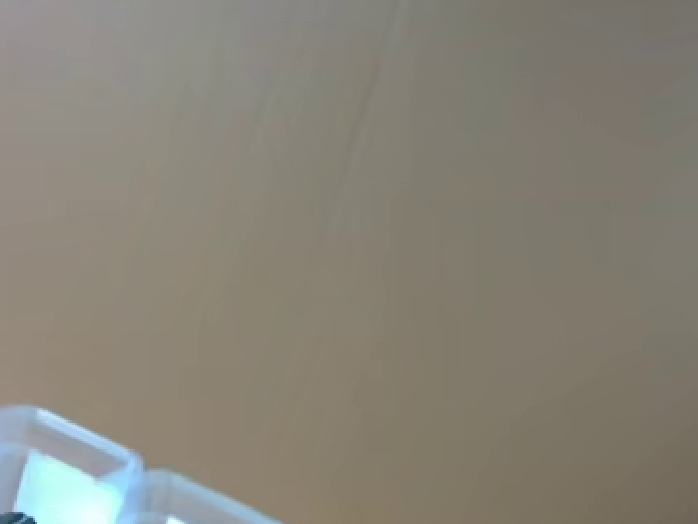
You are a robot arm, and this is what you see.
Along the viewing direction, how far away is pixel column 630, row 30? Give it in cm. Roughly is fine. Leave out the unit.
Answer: 55
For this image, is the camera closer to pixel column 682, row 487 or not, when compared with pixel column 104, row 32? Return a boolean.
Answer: true
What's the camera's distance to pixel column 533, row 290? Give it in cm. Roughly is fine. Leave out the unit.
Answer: 58
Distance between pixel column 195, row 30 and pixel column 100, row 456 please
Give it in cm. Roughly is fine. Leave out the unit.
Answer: 39
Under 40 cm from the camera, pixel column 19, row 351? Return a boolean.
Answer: false
